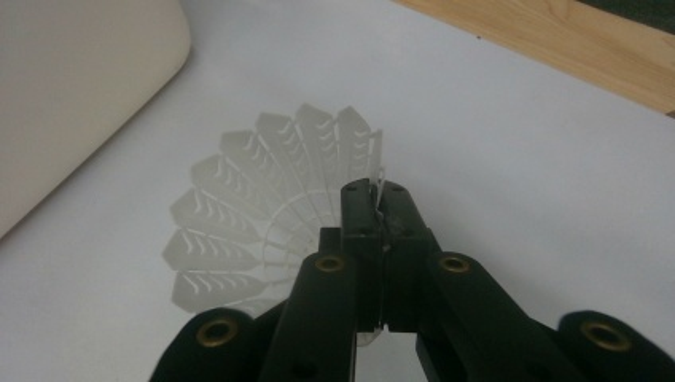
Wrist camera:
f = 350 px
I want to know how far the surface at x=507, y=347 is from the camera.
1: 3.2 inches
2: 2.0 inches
2

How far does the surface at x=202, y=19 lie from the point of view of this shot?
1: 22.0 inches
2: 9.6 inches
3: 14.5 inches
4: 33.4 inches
2

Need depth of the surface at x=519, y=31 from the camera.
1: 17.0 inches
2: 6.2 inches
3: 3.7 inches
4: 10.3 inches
4

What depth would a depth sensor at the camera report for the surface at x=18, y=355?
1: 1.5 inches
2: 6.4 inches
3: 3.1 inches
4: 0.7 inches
2

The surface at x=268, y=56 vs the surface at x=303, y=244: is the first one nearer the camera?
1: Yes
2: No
2

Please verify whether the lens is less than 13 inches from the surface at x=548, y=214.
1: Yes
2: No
1

